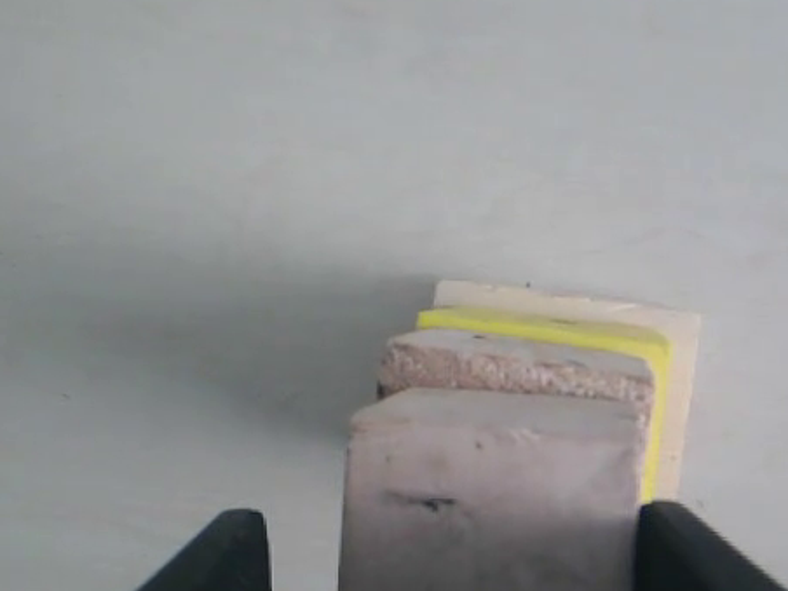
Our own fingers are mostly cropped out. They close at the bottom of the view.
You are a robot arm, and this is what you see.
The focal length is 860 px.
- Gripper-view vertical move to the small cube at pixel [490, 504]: up
